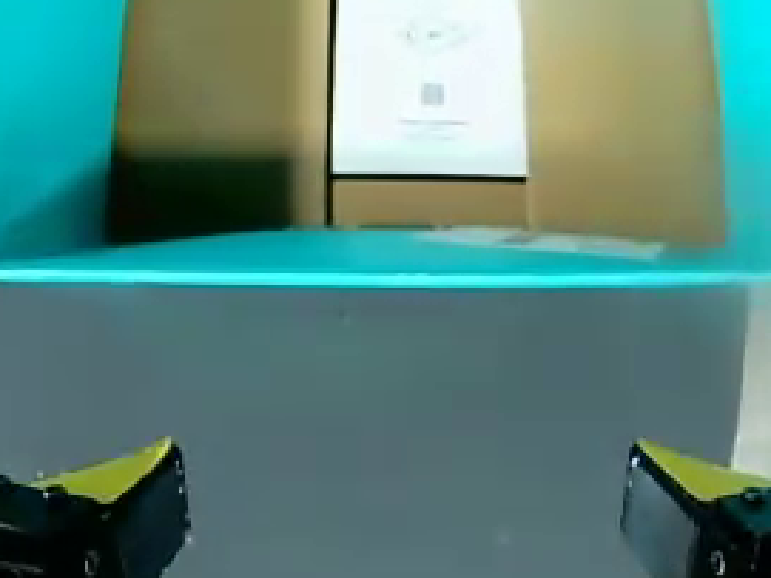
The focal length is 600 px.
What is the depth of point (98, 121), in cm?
31.6
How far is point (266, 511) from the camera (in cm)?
35.0
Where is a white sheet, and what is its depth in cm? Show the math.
Position in the image: (431, 52)
Opposite edges: (334, 51), (522, 51)
Span in pixels = 522 - 334 = 188 px
Actual span ≈ 11.3 cm
Distance = focal length · actual span / span in pixels = 600 · 11.3 / 188 = 36.1 cm
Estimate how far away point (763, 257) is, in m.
0.31
